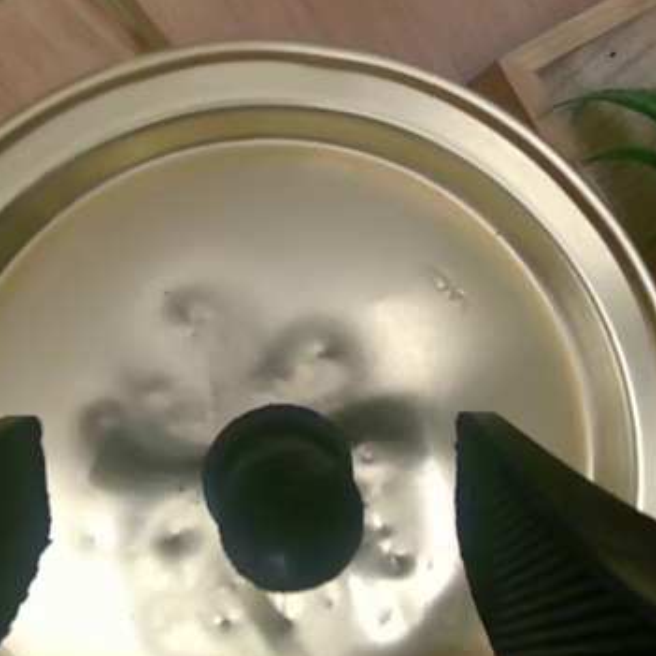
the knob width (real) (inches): 1.0
